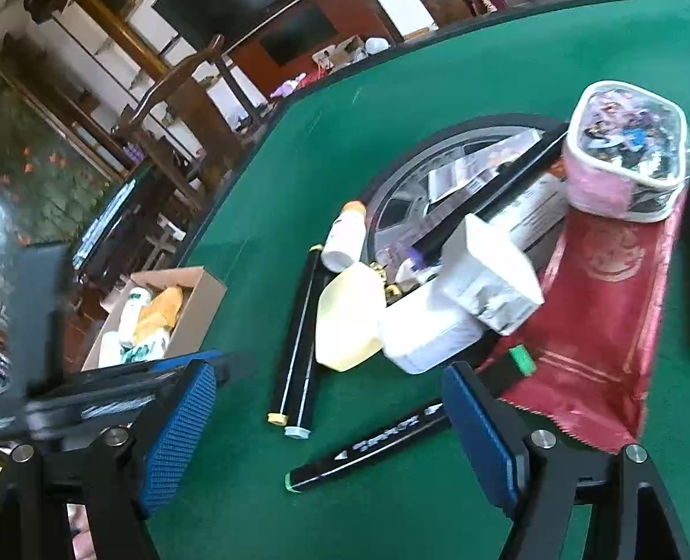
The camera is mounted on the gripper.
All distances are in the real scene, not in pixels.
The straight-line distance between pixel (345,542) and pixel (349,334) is 0.117 m.
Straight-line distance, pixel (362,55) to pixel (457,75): 1.795 m.
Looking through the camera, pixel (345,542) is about 0.149 m away.
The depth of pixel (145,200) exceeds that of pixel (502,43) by 1.219 m.
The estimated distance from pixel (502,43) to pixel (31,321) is 0.532 m.
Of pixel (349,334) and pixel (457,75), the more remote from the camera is pixel (457,75).
